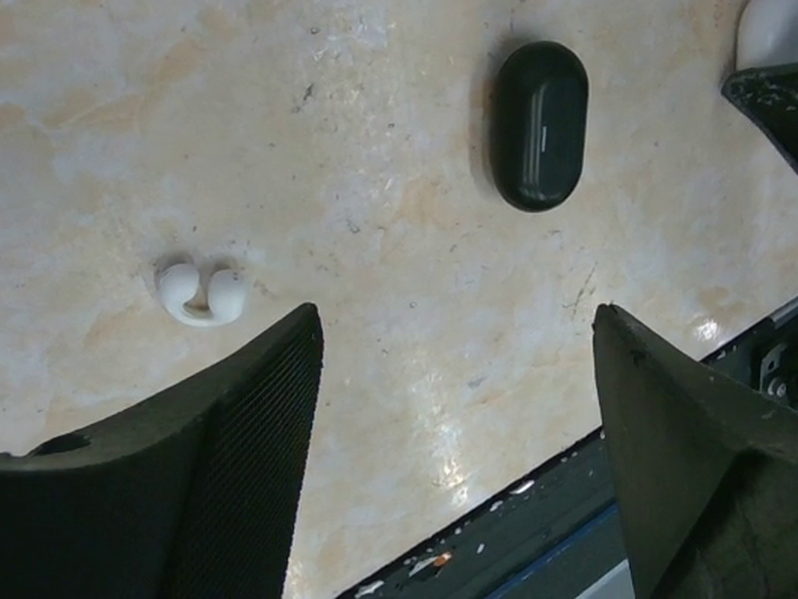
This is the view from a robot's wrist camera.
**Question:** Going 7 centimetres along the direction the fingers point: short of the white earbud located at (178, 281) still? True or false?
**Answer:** False

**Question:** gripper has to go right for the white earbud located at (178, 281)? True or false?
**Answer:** False

